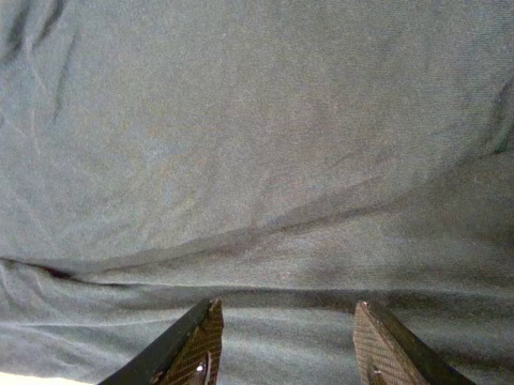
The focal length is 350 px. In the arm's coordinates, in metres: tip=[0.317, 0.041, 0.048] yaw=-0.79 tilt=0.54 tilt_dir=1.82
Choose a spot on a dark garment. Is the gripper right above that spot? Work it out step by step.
Dark garment: at (293, 158)
Going straight down, the gripper lands at: (351, 253)
Gap right in the picture ≈ -0.028 m
Gap up in the picture ≈ 0.039 m
Picture right, in the arm's axes = (cos(yaw), sin(yaw)) = (cos(-0.79), sin(-0.79)) = (0.704, -0.710)
Picture up, in the arm's axes = (-sin(yaw), cos(yaw)) = (0.710, 0.704)
Move = gap right × picture right + gap up × picture up = -0.028 × (0.704, -0.710) + 0.039 × (0.710, 0.704) = (0.008, 0.047) m
Target = tip + move = (0.317, 0.041) + (0.008, 0.047) = (0.325, 0.088) m
Distance to move = √(0.008² + 0.047²) = 0.048 m
Lined up (within 0.02 m)? 0.048 ≥ 0.02, so no
